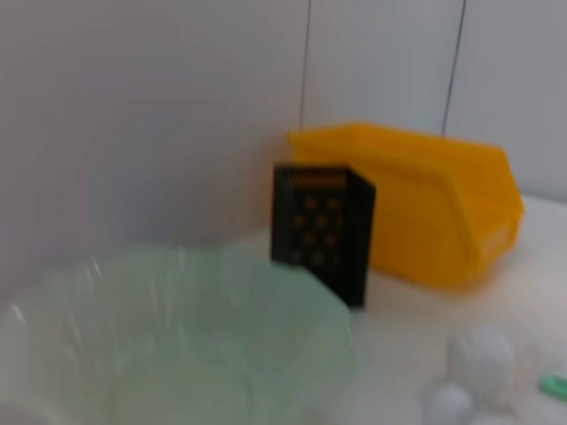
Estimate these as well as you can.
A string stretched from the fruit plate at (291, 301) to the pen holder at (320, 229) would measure 7.6 cm.
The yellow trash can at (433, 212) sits 49.5 cm from the camera.
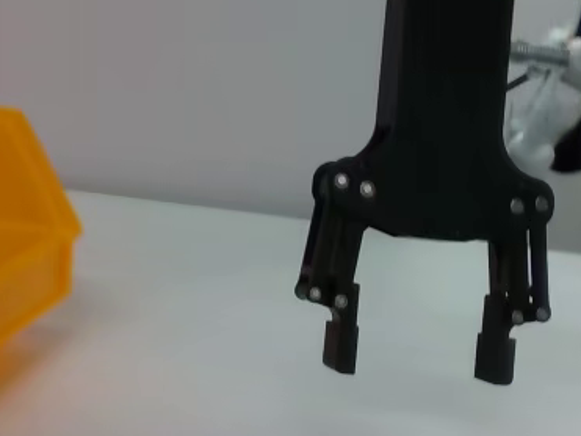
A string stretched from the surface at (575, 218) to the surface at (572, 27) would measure 53.5 cm.
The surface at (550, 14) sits 232.1 cm from the camera.
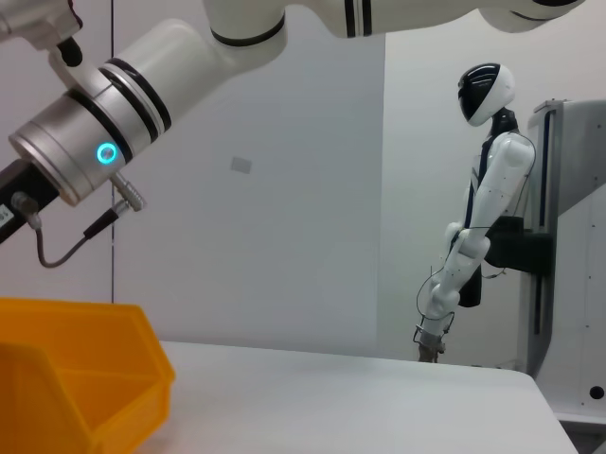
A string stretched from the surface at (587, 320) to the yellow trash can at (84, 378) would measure 171.3 cm.
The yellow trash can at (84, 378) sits 51.3 cm from the camera.
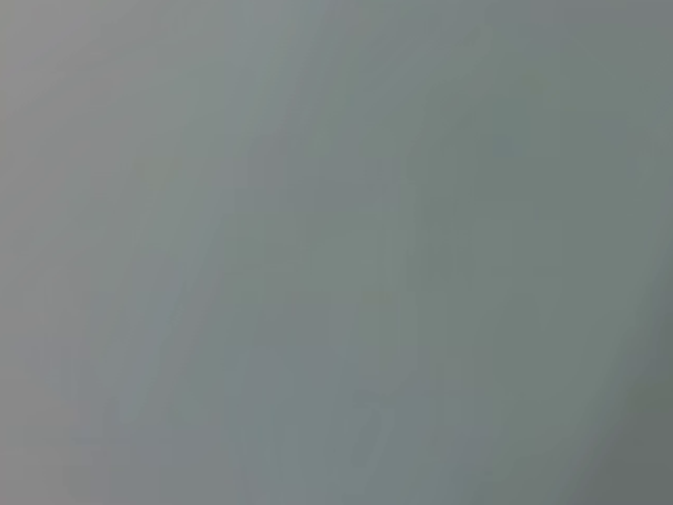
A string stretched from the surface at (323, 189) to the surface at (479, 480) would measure 5.3 cm.
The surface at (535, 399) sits 20.1 cm from the camera.
